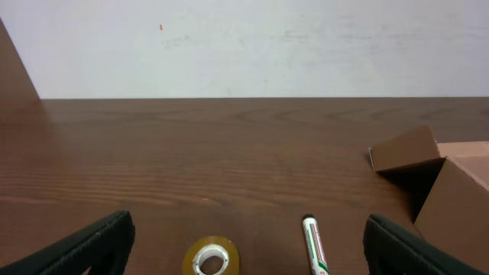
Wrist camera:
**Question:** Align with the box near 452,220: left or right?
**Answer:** right

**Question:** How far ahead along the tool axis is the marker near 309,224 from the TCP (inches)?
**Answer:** 5.3

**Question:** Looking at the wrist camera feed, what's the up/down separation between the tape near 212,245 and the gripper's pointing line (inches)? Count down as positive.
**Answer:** 5.4

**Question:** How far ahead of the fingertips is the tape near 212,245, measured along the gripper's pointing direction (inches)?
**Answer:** 4.2

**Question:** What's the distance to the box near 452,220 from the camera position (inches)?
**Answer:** 8.8

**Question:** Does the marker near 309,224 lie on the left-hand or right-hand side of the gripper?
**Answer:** right

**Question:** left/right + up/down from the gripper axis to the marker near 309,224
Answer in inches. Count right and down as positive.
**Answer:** 2.8, 5.3

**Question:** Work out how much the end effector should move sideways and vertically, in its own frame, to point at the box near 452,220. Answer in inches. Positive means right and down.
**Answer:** 7.4, 3.7

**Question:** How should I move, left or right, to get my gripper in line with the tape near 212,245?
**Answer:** left

